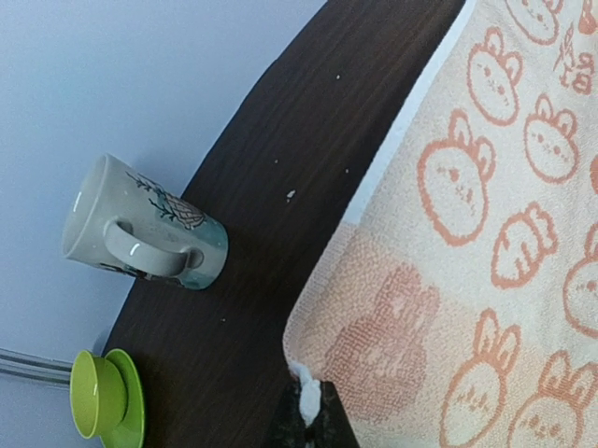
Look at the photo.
1. Tell me the distance between the camera and point column 283, row 78. I need it in cm. No need to be exact. Tell me briefly.
Depth: 35 centimeters.
2. How far is point column 153, row 91 from where the picture was taken? I need it in cm. No need to be exact. Tell me briefly.
Close to 31 centimeters.
3. How far would I have to move to get from point column 154, row 371 to point column 305, row 66 in a straight line? I need it in cm. No need to be exact. Tell me briefly.
About 39 centimeters, straight-line.
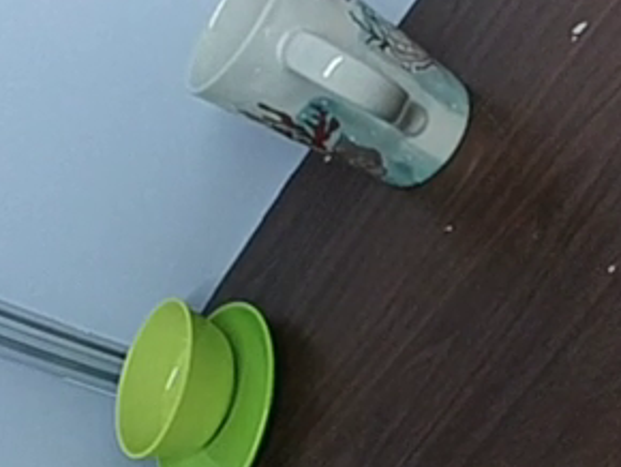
4. Tell me the distance between the camera and point column 275, row 431. I need it in cm. No need to be exact. Tell me briefly.
Depth: 43 centimeters.
5. How far is point column 472, row 110 from where the picture was taken? I need it in cm. No need to be exact. Tell me briefly.
Close to 40 centimeters.
6. How far would I have to move to get from point column 347, row 9 to point column 425, row 155 in a straight line? I need it in cm. No need to be exact. Tell me briefly.
About 9 centimeters, straight-line.
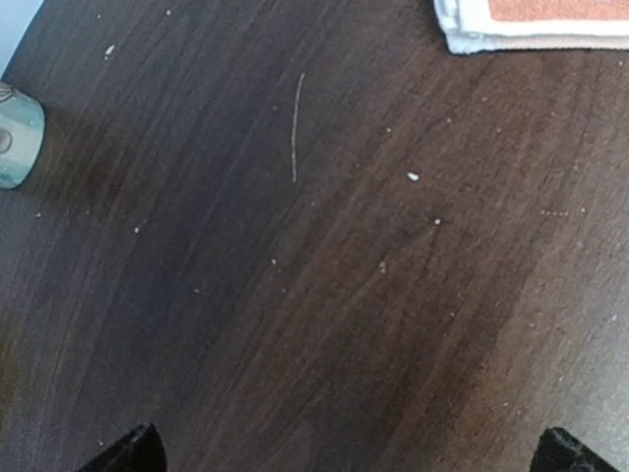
7. Tell me the distance between the camera and point column 309, row 202. I need it in cm. No need to be exact. Tell me briefly.
Depth: 20 centimeters.
8. How far is point column 334, row 415 from where the picture was taken? I need it in cm. No need to be exact. Tell me briefly.
Close to 18 centimeters.
9. How far would I have to move to get from point column 119, row 1 to point column 299, row 410 in a straight line? I need it in cm. No need to be exact. Tell me briefly.
About 31 centimeters, straight-line.
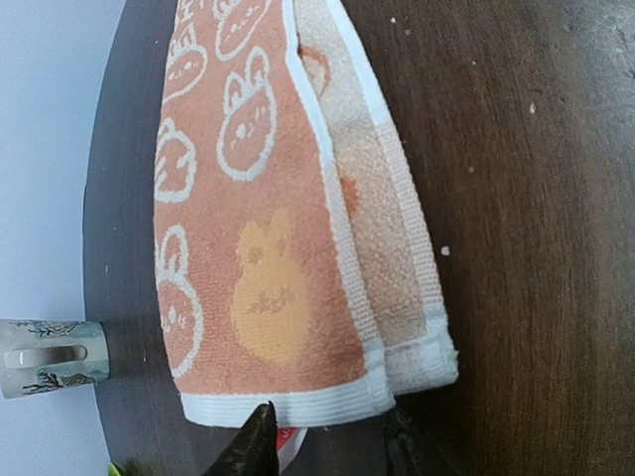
10. Tell me the distance between the camera and point column 269, row 438. I need it in cm. No need to be exact. Tell me briefly.
Depth: 8 centimeters.
11. How far is point column 565, row 216 from where the picture was taken? I need it in cm. No need to be exact. Tell me briefly.
Close to 7 centimeters.
12. How far would I have to move to get from point column 87, row 337 to point column 565, row 216 in a straight line? I need it in cm. No need to be exact. Tell me briefly.
About 43 centimeters, straight-line.
